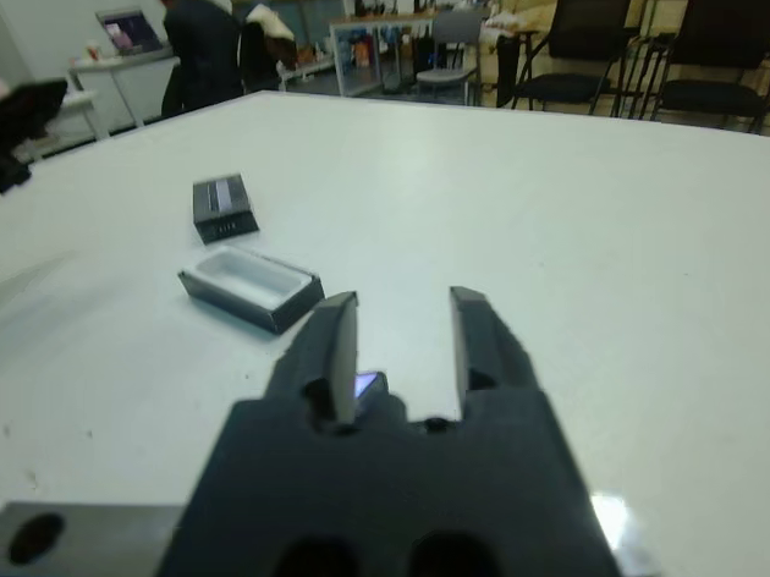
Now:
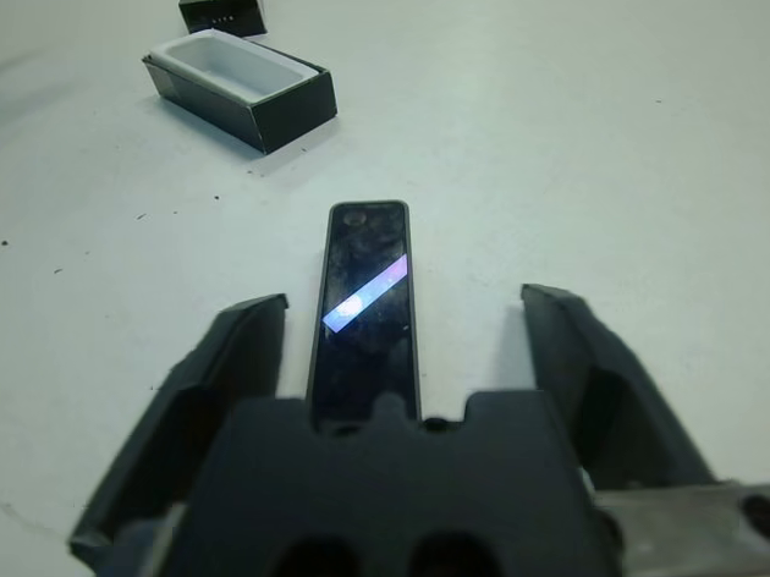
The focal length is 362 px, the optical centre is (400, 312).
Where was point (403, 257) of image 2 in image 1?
hidden
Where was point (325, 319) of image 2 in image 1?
hidden
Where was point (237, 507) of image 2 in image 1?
on the gripper
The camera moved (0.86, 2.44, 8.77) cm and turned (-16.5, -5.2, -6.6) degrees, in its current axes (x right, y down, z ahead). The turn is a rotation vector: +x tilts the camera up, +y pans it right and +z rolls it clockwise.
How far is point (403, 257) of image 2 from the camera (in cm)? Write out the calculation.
Match in image 1: hidden, so can't triangulate
Estimated depth ≈ 13.0 cm
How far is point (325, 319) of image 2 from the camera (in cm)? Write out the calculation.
Match in image 1: hidden, so can't triangulate
Estimated depth ≈ 11.8 cm
